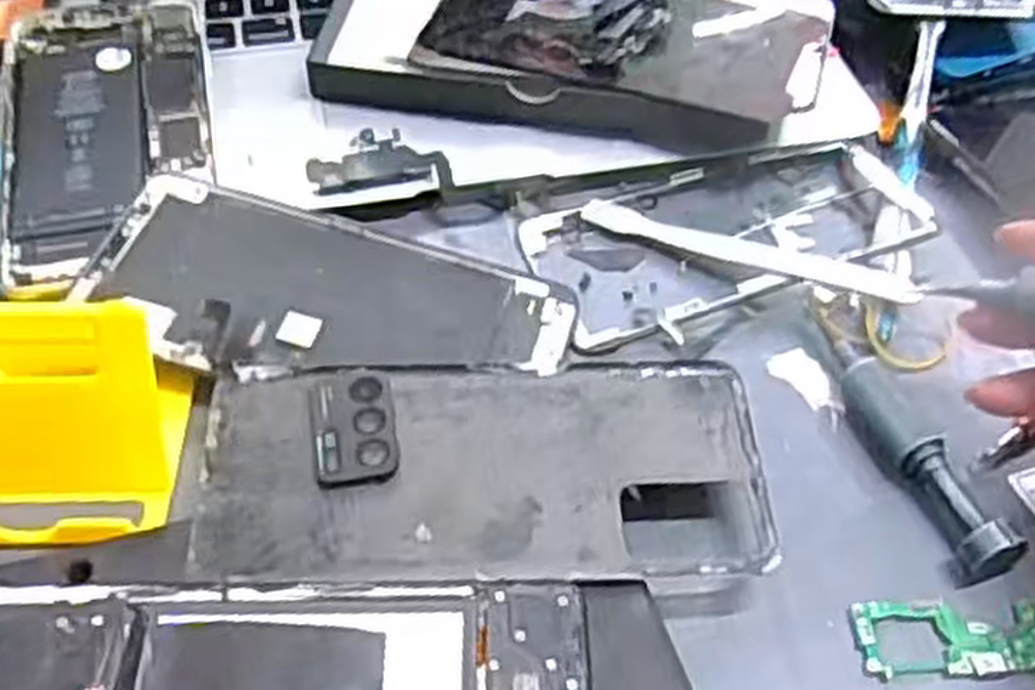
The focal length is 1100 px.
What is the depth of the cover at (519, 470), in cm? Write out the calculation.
Edge pixels: (198, 488), (764, 473)
True span ≈ 15.8 cm
Apparent span = √((764 − 198)² + (488 − 473)²) = 566 px
Depth = focal length × true span ÷ apparent span = 1100 × 15.8 ÷ 566 = 30.7 cm
